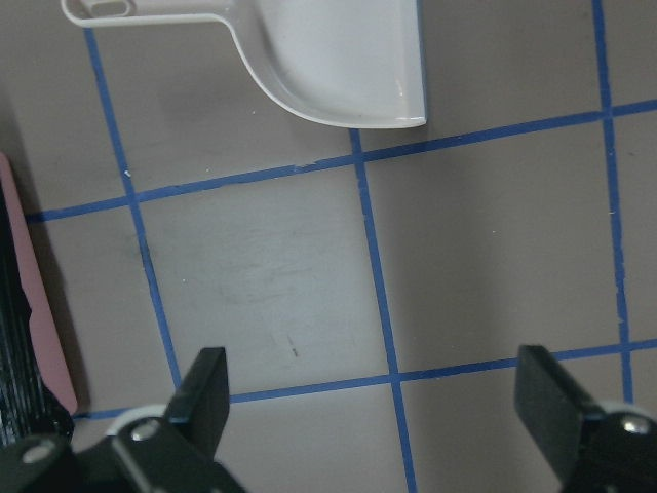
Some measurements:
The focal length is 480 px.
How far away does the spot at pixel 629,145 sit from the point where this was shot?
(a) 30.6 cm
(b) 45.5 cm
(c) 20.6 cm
(b) 45.5 cm
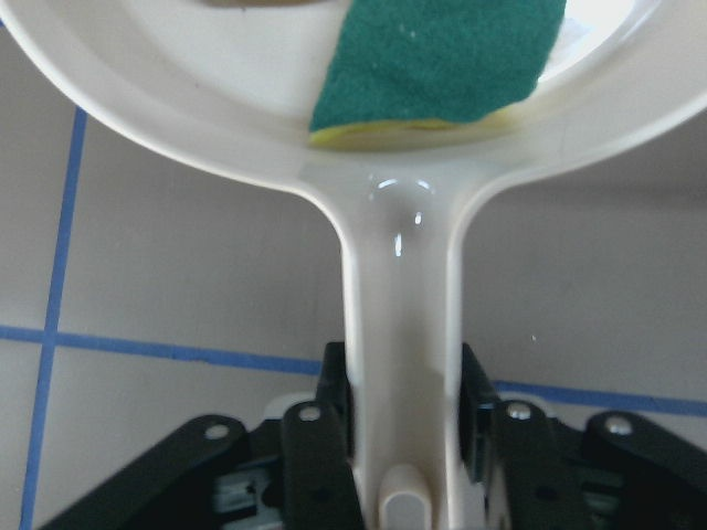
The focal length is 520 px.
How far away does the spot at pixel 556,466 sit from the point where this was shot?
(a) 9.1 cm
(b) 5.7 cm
(a) 9.1 cm
